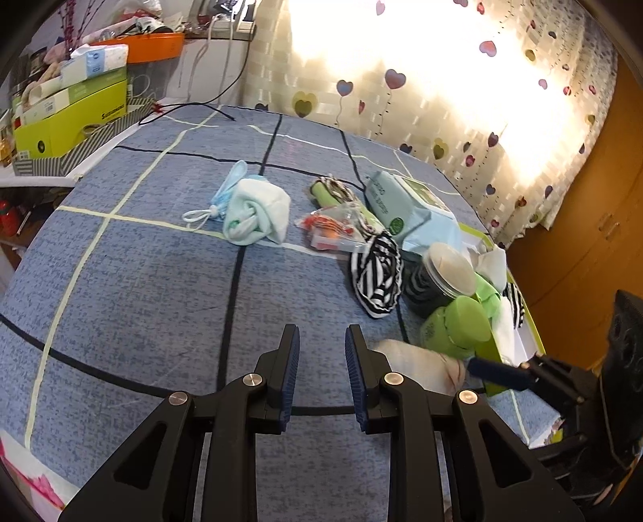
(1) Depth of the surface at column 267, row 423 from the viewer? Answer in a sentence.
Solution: It's 67mm away.
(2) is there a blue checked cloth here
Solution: yes
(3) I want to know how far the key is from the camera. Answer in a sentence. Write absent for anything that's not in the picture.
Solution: absent
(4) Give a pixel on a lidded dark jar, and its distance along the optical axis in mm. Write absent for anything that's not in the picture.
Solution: column 438, row 277, 217mm
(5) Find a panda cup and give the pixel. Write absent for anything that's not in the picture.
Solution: absent
